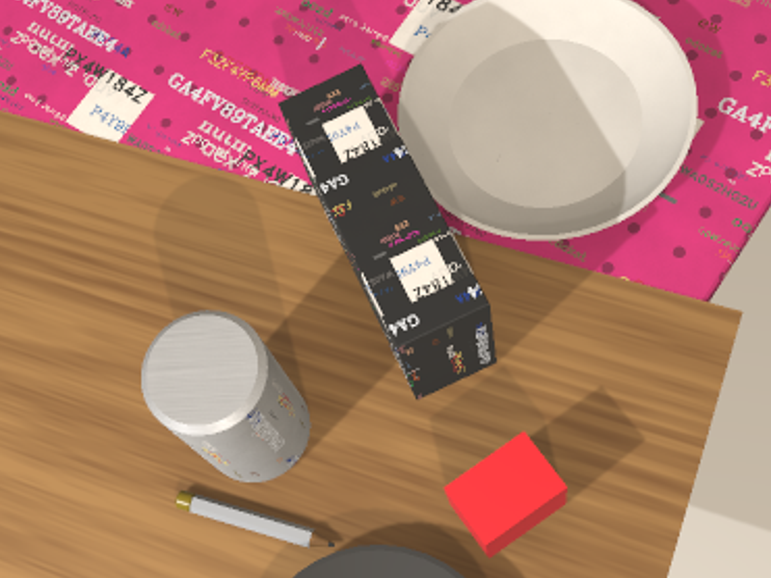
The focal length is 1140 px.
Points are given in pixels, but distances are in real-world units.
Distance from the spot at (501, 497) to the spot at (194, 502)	18 cm
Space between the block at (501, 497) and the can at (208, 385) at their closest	9 cm
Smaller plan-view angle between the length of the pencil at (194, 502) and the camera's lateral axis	17°
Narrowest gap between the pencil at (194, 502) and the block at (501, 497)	7 cm
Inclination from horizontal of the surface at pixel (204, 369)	0°
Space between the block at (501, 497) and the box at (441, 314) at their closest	5 cm
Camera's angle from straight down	23°
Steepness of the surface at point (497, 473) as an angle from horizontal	0°
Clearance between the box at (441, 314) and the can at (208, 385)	6 cm
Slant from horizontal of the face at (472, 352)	90°
